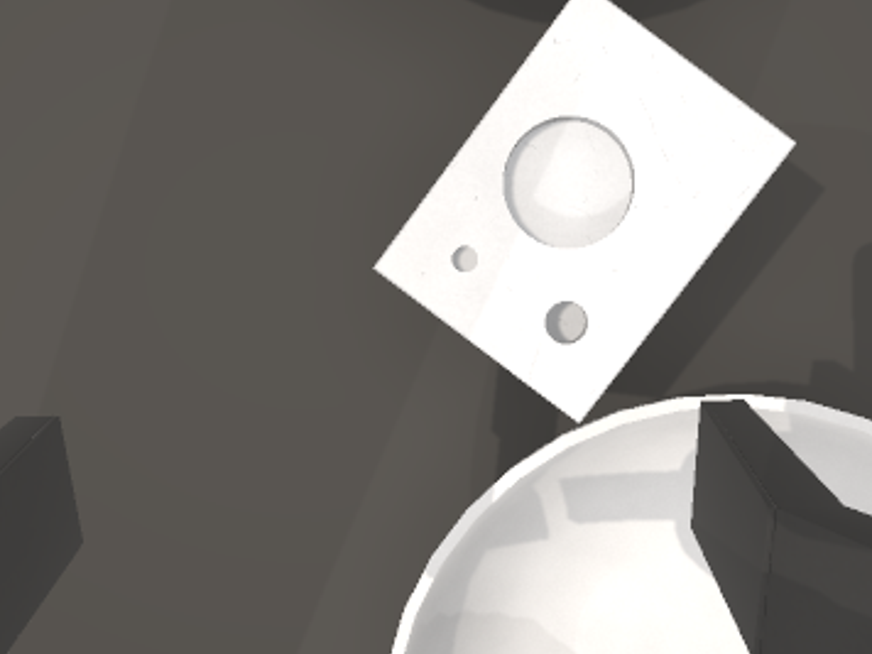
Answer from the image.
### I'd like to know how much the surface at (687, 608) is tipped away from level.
Approximately 0°

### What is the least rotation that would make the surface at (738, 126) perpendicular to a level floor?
Approximately 90°

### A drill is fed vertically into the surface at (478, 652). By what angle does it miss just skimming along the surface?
Approximately 45°

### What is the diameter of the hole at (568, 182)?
Approximately 3 cm

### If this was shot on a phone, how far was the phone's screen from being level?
Approximately 5°

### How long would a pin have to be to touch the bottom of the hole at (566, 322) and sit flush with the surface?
Approximately 1 cm

